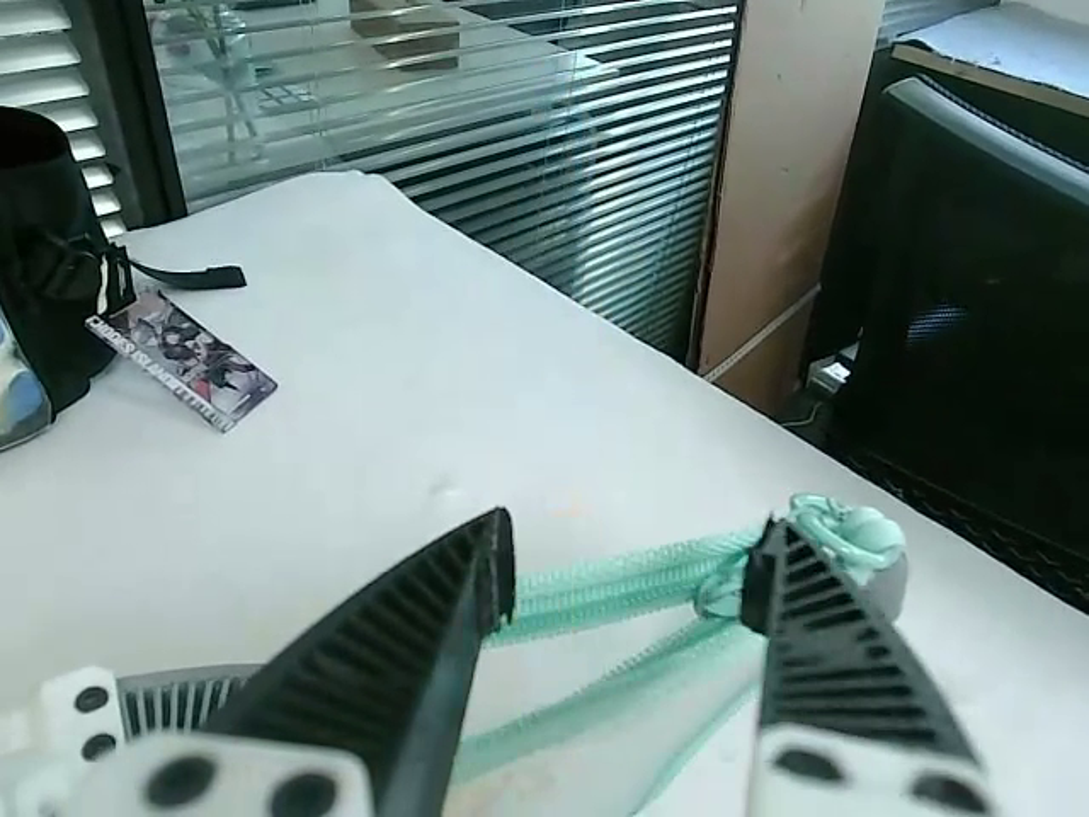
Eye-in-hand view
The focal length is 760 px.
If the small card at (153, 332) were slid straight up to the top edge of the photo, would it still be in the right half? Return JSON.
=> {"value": "no"}
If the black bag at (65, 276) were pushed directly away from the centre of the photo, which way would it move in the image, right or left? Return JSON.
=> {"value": "left"}
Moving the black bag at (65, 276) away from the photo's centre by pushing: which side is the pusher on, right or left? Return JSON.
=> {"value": "right"}
